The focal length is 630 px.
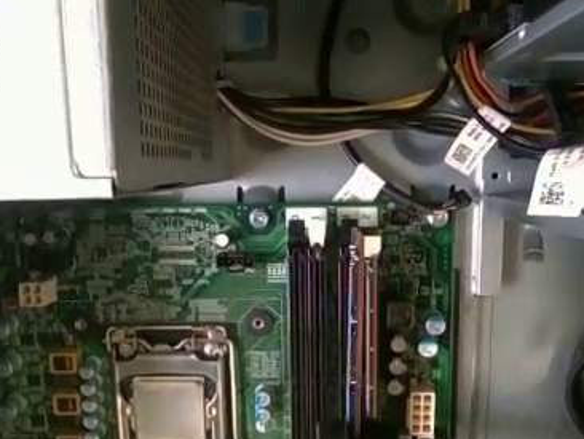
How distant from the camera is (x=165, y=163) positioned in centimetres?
15.4

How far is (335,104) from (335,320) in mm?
86

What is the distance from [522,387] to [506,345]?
21 mm

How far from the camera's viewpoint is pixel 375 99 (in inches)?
10.25

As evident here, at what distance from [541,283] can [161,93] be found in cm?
19.3

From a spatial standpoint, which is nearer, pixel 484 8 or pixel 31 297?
pixel 484 8

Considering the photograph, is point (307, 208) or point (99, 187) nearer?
point (99, 187)

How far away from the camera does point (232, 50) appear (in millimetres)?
260

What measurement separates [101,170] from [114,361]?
16.6 cm

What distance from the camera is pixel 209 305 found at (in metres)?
0.262

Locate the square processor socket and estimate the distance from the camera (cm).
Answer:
[168, 412], 26.0 cm

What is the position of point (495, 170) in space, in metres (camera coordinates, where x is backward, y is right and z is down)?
(-0.257, 0.083, -0.020)

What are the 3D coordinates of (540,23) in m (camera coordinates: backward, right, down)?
(-0.162, 0.063, -0.049)

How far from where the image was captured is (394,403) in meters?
0.254

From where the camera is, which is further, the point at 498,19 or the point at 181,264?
the point at 181,264

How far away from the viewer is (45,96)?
114mm

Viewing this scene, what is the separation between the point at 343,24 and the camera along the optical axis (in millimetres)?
260

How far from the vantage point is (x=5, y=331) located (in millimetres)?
257
